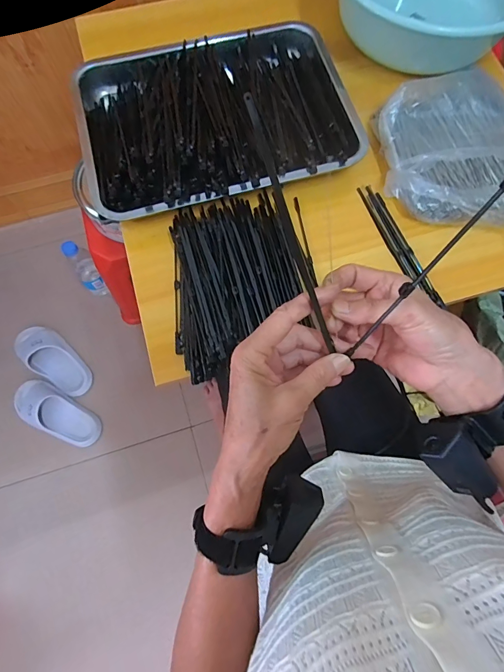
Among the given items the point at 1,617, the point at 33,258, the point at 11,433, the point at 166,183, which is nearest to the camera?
the point at 166,183

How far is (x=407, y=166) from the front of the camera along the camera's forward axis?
1.468 ft

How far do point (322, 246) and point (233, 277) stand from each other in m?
0.120

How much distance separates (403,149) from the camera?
1.512 feet

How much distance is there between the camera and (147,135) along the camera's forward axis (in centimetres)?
44.2

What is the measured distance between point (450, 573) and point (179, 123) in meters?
0.508

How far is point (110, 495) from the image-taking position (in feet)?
2.815

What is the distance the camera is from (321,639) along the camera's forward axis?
20.2 cm

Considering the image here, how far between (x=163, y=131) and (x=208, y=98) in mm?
78

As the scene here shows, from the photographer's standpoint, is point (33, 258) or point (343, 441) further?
point (33, 258)

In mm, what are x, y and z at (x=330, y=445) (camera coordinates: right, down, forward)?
(114, 159, 533)

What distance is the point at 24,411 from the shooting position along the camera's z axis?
0.854m

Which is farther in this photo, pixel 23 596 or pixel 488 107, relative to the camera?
pixel 23 596

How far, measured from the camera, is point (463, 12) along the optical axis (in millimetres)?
523

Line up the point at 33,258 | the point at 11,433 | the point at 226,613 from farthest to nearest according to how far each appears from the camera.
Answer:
1. the point at 33,258
2. the point at 11,433
3. the point at 226,613

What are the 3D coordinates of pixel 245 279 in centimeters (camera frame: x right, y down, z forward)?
(-0.7, -6.5, 42.2)

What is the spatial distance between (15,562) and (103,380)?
433 millimetres

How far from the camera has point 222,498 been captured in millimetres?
245

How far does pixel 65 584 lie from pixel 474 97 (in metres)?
1.145

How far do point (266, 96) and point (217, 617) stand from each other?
21.87 inches

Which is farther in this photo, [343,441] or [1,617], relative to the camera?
[1,617]

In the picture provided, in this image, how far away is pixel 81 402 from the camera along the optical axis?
89.2cm

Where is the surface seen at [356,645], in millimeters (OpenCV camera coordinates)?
(55, 162, 192)
